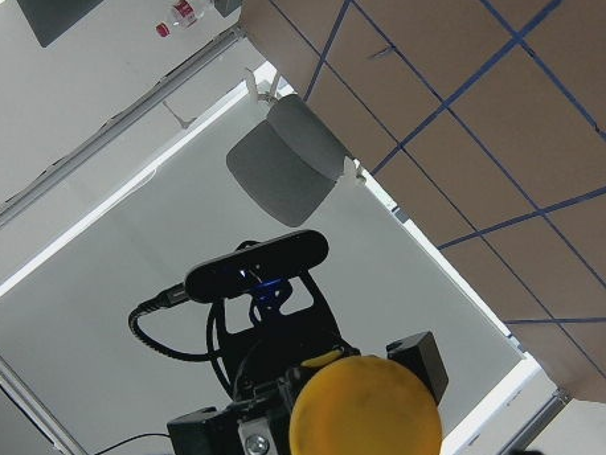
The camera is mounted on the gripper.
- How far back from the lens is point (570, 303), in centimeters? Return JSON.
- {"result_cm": 116.0}
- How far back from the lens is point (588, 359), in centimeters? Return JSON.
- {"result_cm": 126.1}
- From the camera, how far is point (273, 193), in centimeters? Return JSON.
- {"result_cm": 217.8}
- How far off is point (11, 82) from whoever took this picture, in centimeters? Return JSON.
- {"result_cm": 258.0}
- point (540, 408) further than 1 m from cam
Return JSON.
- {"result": true}
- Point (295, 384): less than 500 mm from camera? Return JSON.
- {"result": true}
